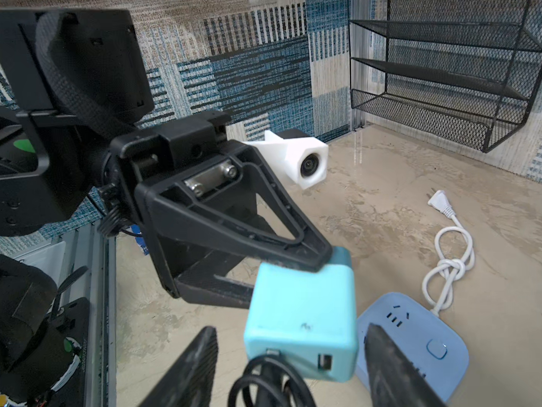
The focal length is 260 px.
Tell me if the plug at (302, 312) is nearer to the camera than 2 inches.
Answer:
no
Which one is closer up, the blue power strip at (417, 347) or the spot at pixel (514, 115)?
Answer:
blue power strip at (417, 347)
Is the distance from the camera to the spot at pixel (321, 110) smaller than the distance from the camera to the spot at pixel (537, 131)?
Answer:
no
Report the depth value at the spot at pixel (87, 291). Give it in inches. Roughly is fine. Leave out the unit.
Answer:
17
